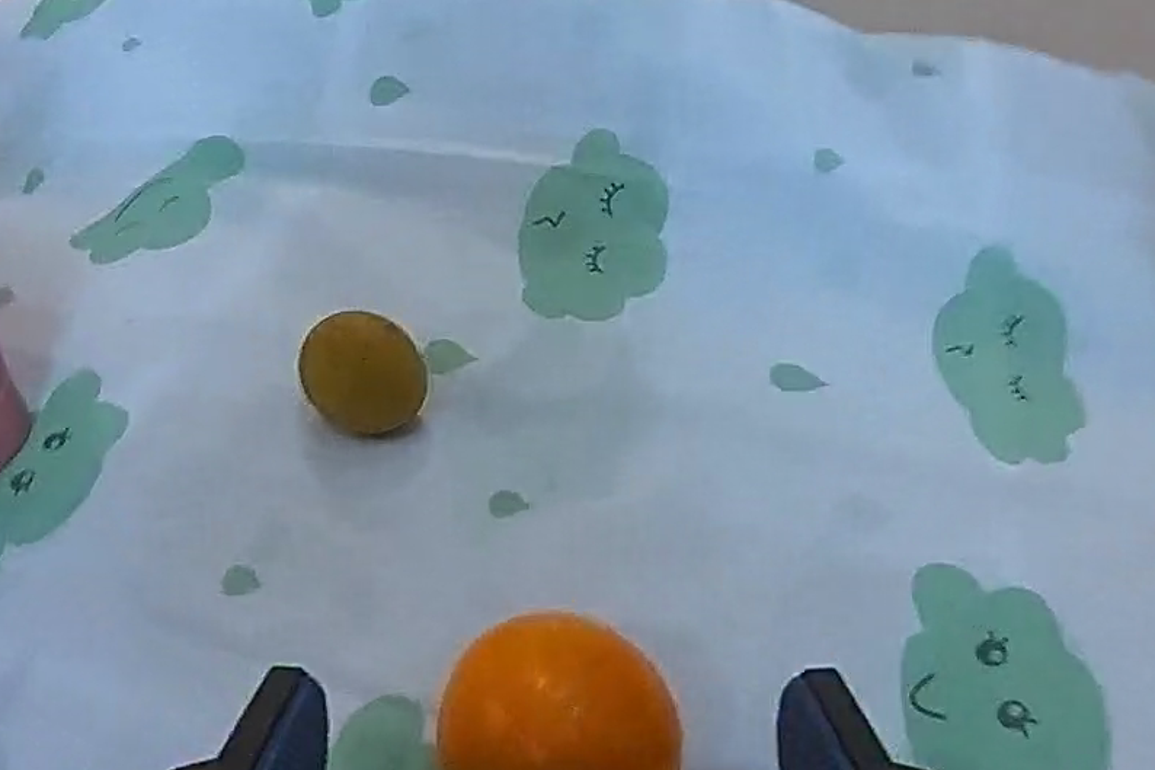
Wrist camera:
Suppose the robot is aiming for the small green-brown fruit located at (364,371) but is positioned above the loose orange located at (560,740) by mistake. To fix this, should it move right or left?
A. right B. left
B. left

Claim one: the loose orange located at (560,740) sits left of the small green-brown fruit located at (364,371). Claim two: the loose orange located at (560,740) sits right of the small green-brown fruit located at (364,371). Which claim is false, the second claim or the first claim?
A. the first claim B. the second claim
A. the first claim

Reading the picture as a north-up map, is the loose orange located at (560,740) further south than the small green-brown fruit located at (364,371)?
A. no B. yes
B. yes

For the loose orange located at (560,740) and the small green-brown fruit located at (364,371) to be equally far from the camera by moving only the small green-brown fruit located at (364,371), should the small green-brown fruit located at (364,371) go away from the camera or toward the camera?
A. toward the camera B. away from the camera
A. toward the camera

